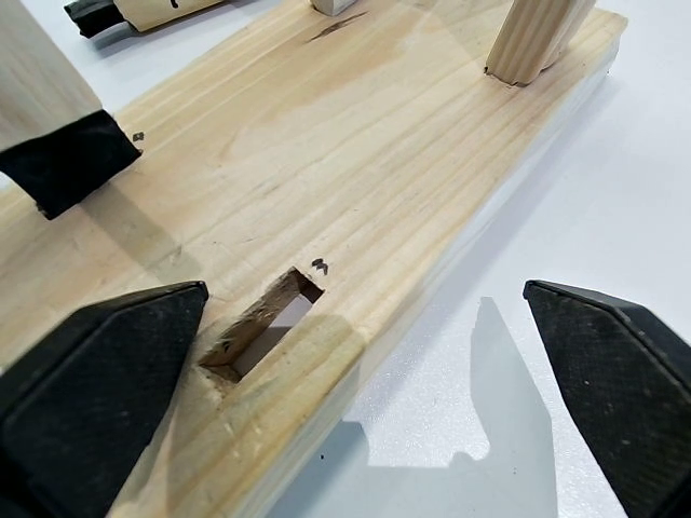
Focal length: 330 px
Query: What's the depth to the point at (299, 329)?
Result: The range from the camera to the point at (299, 329) is 0.097 meters.
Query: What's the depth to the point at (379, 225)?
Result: The range from the camera to the point at (379, 225) is 0.114 meters.
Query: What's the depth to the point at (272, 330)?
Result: The range from the camera to the point at (272, 330) is 0.110 meters.
